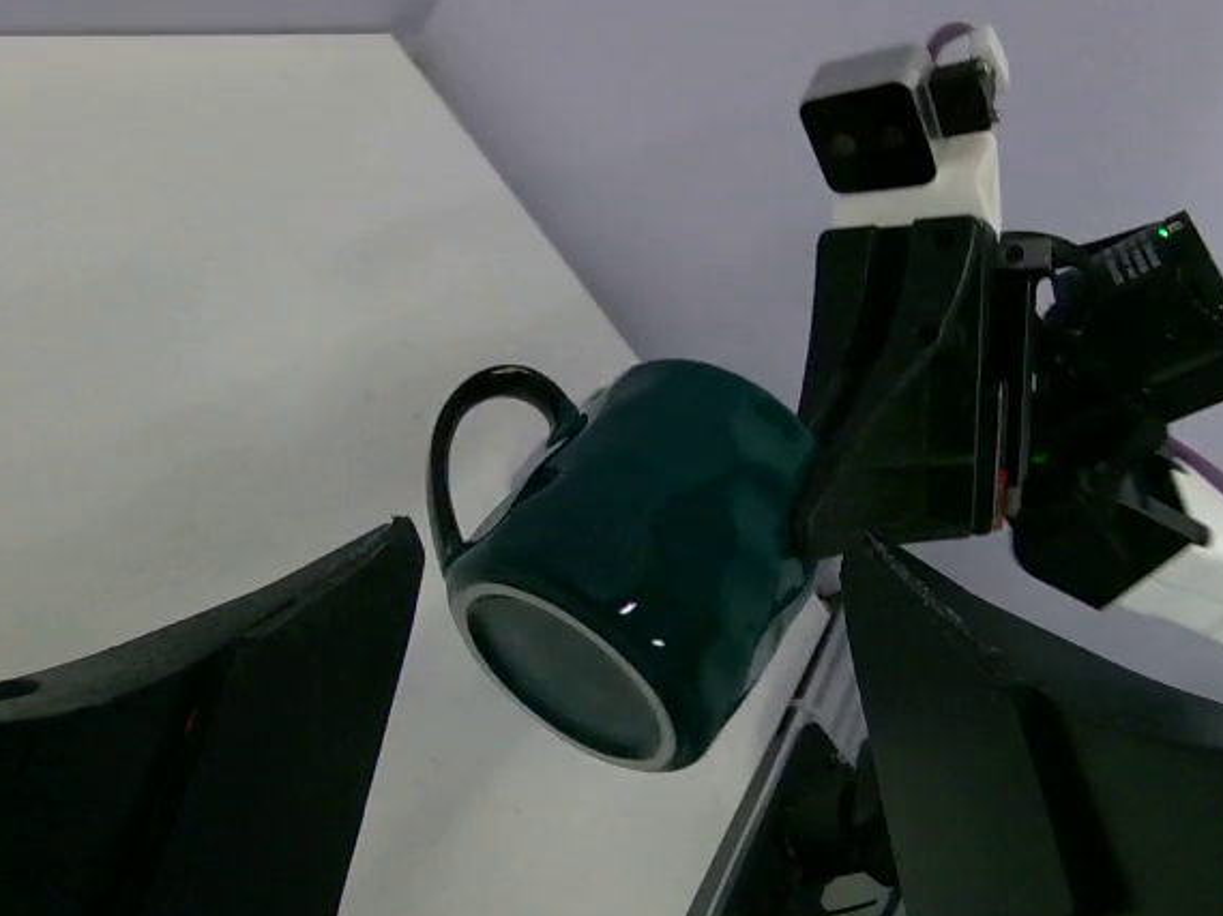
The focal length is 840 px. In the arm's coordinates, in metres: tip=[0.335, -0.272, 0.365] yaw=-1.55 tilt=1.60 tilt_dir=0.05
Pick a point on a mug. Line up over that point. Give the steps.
Mug: pixel (629, 591)
Going straight down, the gripper lands at: (94, 901)
Error right in the image ~ 0.024 m
Error up in the image ~ 0.014 m
Image right, in the arm's axes = (cos(yaw), sin(yaw)) = (cos(-1.55), sin(-1.55)) = (0.021, -1.000)
Image up, in the arm's axes = (-sin(yaw), cos(yaw)) = (1.000, 0.021)
Move = error right * image right + error up * image up = 0.024 * (0.021, -1.000) + 0.014 * (1.000, 0.021) = (0.015, -0.024) m
Target = tip + move = (0.335, -0.272) + (0.015, -0.024) = (0.350, -0.296) m
Length of the move = sqrt(0.015**2 + (-0.024)**2) = 0.028 m
Lined up to begin with (within 0.02 m)? 0.028 >= 0.02, so no
